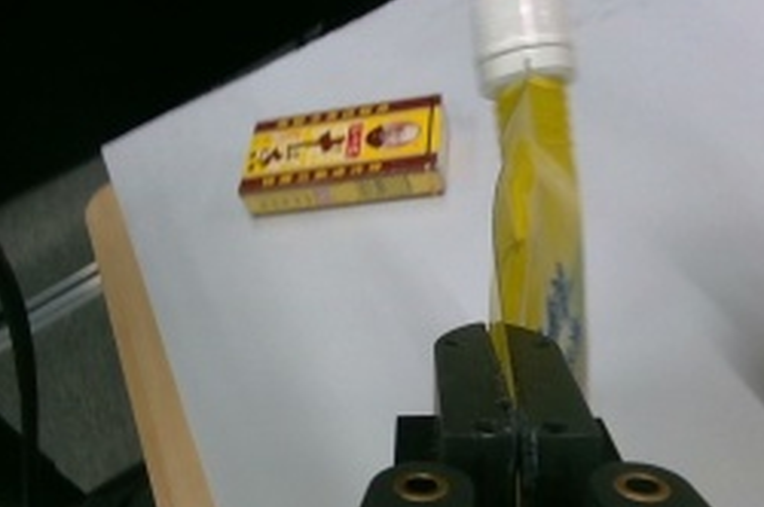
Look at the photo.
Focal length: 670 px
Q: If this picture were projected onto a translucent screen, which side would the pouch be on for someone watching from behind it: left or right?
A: left
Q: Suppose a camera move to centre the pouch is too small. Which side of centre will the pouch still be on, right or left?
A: right
